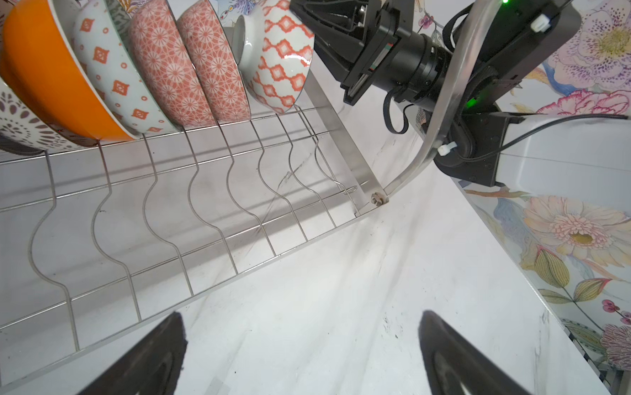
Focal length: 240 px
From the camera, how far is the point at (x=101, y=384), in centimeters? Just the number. 6.1
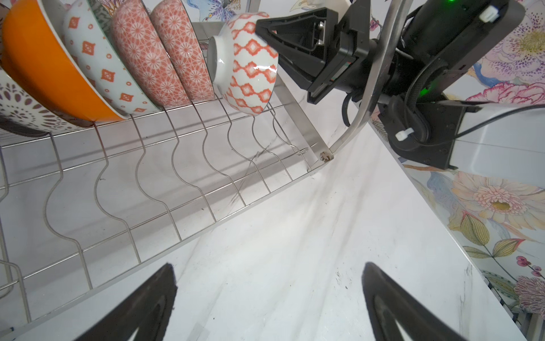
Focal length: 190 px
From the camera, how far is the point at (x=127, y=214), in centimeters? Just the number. 22.9
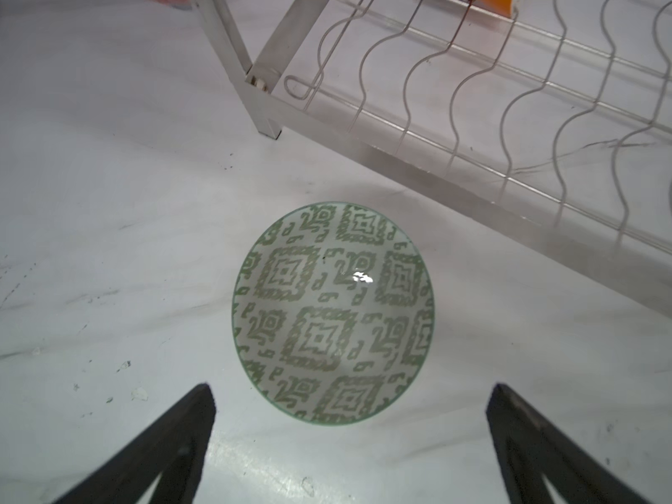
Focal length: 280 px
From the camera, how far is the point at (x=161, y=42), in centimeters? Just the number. 28.7
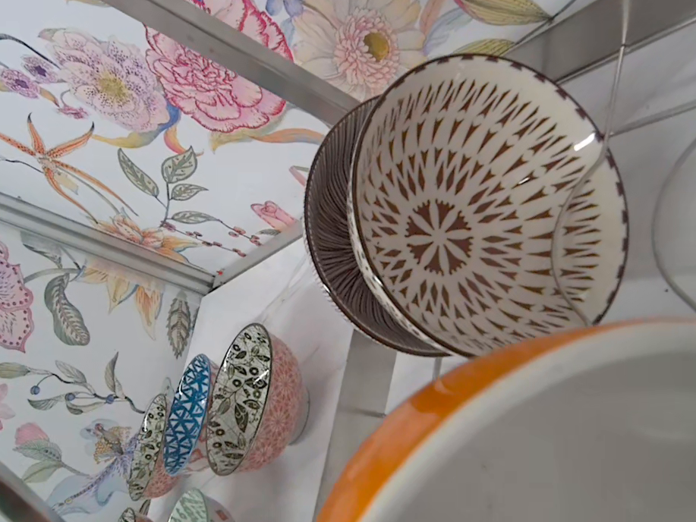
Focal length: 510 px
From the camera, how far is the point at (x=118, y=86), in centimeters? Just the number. 46.8
